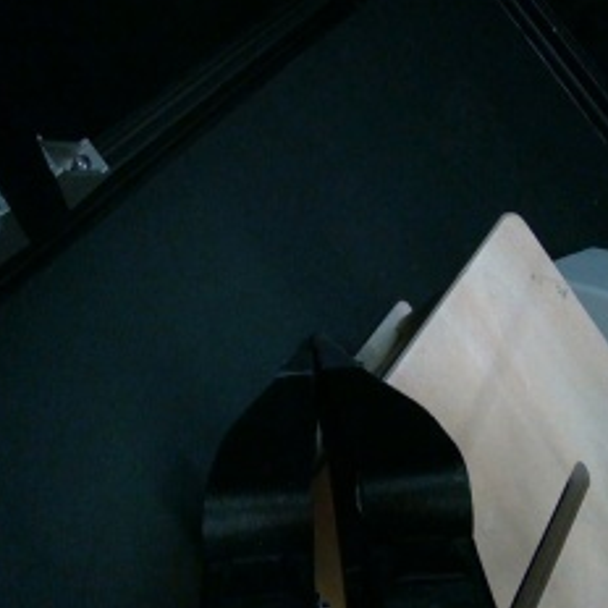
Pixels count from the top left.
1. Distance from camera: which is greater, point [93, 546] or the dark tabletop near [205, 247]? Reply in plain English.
Of point [93, 546] and the dark tabletop near [205, 247], the one farther from the camera is the dark tabletop near [205, 247].
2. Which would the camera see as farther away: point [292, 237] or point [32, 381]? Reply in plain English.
Of point [292, 237] and point [32, 381], the more remote from the camera is point [292, 237].
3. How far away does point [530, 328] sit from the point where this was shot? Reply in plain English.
The camera sees point [530, 328] at a depth of 15.8 centimetres.
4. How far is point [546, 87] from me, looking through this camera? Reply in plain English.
Point [546, 87] appears at a camera distance of 37.2 centimetres.
